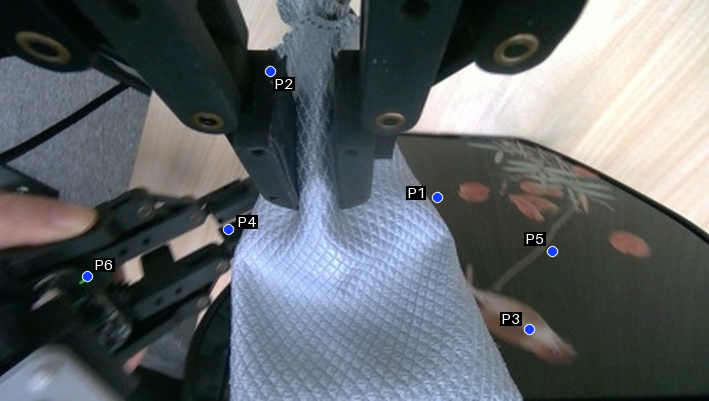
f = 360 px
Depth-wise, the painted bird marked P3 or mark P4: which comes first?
The painted bird marked P3.
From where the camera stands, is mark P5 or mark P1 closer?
Mark P5.
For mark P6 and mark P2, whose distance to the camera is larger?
Mark P6.
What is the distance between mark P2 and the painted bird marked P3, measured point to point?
10.8 centimetres.
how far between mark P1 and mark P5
5.7 centimetres.
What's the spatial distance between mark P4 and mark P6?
6.4 centimetres.
